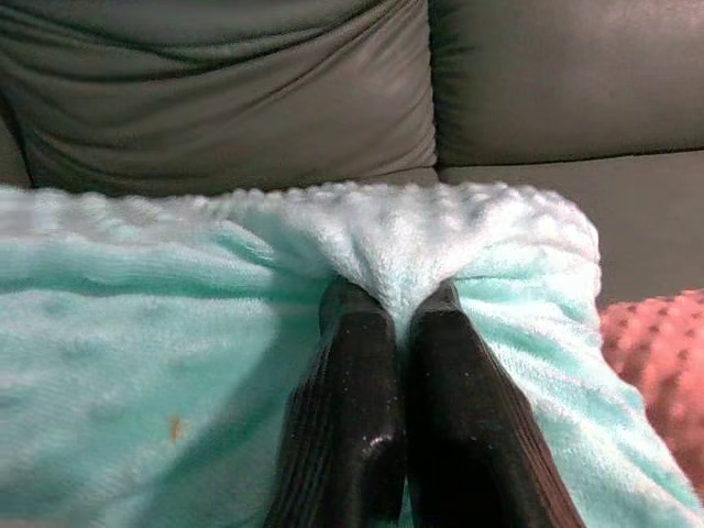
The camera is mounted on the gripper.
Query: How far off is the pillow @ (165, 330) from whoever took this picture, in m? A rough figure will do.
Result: 0.10 m
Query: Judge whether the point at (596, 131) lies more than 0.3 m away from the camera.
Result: Yes
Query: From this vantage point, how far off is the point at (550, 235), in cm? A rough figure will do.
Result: 13 cm
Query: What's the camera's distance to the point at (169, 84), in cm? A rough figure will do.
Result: 44 cm
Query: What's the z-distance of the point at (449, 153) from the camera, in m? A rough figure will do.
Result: 0.55 m
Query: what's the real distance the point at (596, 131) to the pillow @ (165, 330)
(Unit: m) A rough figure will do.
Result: 0.55 m
